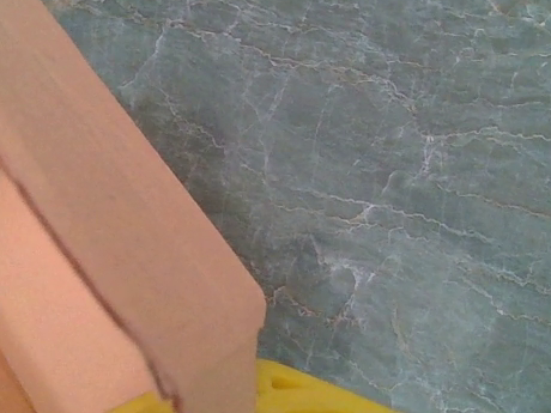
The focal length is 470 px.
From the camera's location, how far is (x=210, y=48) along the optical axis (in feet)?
0.784

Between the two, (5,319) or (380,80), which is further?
(380,80)

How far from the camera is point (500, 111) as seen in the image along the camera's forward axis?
9.08 inches

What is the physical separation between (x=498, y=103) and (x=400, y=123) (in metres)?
0.047

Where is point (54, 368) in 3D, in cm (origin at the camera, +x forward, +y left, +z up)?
(17.9, 8.7, -6.4)

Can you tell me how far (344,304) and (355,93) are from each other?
0.103 m

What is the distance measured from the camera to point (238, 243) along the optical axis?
228mm

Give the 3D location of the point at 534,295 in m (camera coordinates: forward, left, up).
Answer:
(0.221, -0.119, -0.041)

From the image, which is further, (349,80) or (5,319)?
(349,80)

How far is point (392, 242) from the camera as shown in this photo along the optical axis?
22.6 cm

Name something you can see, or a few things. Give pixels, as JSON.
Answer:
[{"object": "paper box", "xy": [97, 198]}]

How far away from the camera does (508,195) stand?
0.743 ft

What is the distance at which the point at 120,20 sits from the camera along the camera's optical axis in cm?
24.2

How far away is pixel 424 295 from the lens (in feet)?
0.732

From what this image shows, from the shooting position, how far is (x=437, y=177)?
0.228 m

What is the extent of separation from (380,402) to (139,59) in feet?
0.678

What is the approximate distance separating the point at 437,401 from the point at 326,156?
12.5cm

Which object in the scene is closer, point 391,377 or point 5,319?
point 5,319
